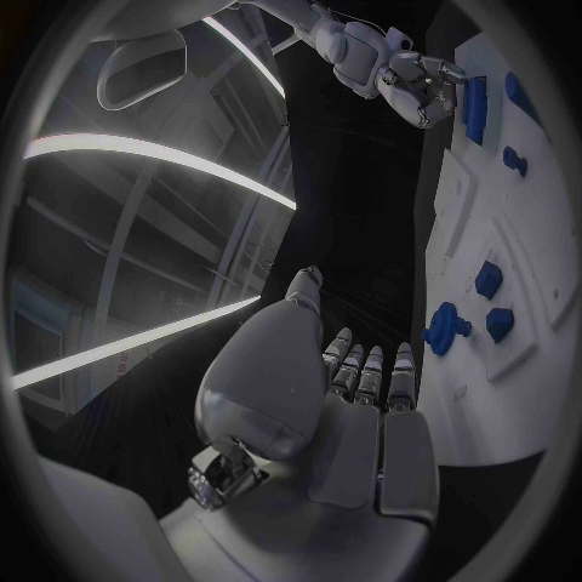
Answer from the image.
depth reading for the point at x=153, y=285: 1.7 m
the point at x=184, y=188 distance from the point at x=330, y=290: 2.0 m
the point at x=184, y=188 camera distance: 1.7 m
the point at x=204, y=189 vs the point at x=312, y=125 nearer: The point at x=312, y=125
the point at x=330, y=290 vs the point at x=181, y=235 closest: The point at x=330, y=290
